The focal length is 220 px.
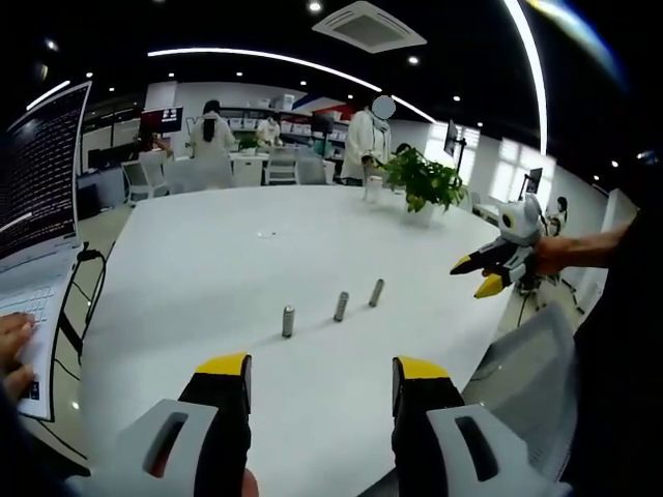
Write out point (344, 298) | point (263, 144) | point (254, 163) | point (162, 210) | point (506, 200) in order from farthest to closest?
point (506, 200) > point (263, 144) > point (254, 163) > point (162, 210) > point (344, 298)

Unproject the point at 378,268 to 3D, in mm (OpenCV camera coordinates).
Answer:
(130, 25, 530)

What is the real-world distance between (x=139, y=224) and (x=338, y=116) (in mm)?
5892

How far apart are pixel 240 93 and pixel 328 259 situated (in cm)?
580.5

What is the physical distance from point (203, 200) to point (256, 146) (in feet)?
9.688

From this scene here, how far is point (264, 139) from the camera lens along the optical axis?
11.104ft

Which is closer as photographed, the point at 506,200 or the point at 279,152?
the point at 279,152

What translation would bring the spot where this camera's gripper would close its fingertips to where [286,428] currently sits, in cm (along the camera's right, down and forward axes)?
(-4.8, 13.1, 7.3)

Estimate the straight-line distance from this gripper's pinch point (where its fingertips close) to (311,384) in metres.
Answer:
0.168

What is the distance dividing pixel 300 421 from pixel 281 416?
2.3 cm

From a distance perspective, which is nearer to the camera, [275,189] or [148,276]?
[148,276]

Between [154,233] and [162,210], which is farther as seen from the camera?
[162,210]

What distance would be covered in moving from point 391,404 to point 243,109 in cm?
593.3

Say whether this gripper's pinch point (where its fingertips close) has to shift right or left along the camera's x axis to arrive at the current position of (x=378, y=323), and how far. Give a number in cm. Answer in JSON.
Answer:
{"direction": "right", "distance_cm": 8.8}

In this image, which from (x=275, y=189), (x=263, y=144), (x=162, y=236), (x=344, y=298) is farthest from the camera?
(x=263, y=144)

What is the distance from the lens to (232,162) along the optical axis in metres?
2.526

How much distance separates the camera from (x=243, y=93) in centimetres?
406.4

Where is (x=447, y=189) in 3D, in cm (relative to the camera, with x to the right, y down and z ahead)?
(50.4, -28.5, 78.2)

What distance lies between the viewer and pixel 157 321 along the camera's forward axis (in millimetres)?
270

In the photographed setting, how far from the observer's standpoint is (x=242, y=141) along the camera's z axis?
312.9cm

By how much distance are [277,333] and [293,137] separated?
5.680m

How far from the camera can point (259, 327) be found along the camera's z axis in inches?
12.44

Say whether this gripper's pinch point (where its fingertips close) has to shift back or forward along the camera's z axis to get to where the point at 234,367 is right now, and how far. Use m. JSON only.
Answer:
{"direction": "back", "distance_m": 0.029}

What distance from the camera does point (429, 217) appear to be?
894 mm

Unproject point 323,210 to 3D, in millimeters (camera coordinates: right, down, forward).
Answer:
(-9, -194, 878)

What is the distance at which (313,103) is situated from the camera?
193.57 inches

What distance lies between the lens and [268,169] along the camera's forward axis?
2.824 metres
